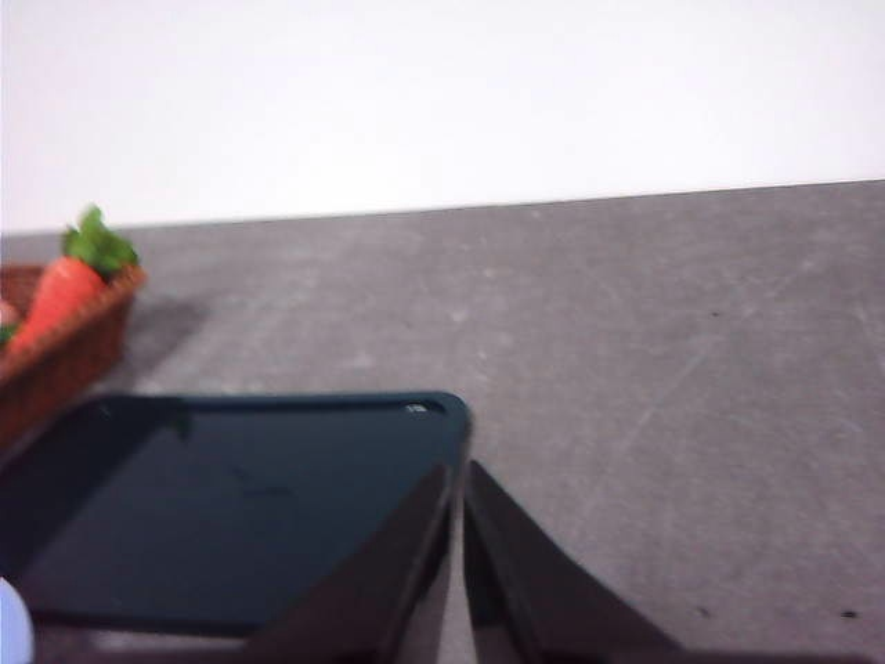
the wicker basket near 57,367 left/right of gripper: left
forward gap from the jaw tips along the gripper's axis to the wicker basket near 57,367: 270 mm
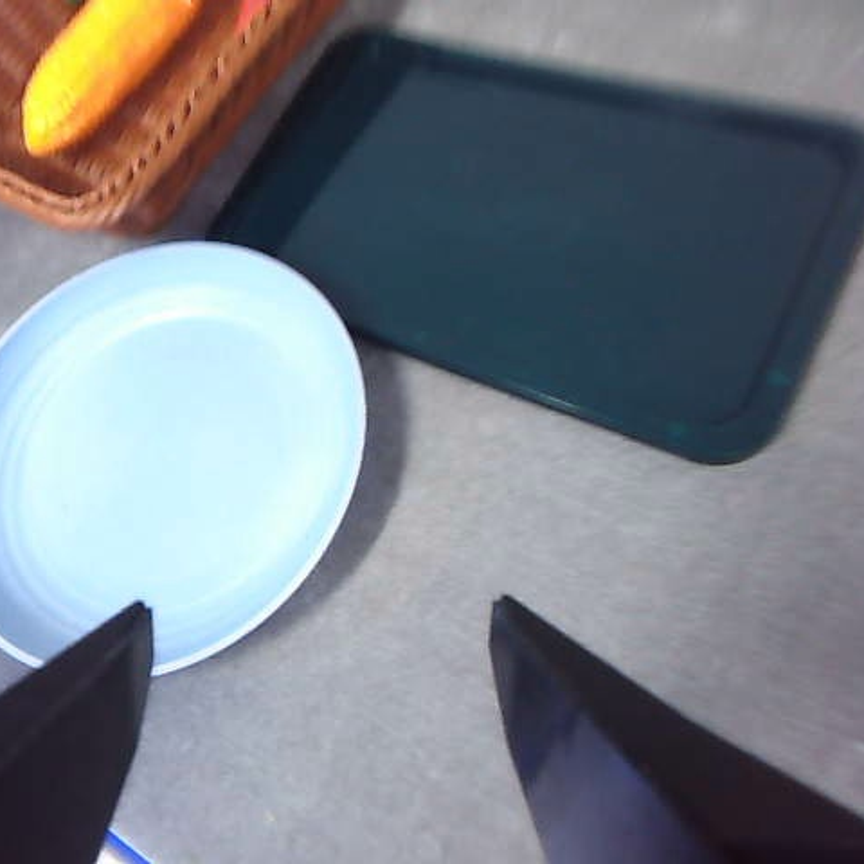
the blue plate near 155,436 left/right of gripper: left
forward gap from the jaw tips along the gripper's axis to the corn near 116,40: 372 mm
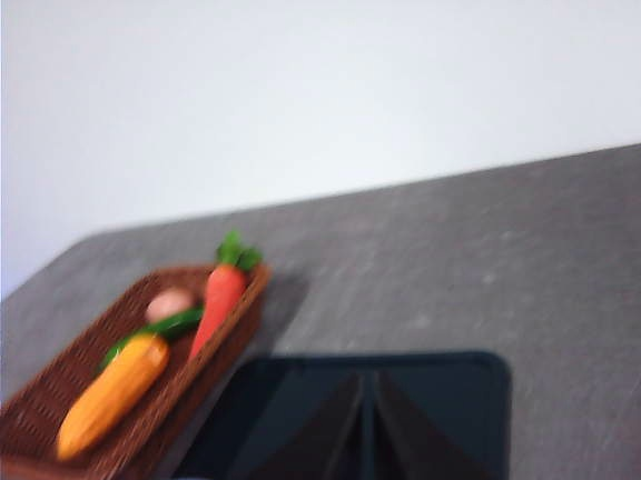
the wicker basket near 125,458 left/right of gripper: left
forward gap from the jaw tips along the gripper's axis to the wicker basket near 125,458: 208 mm
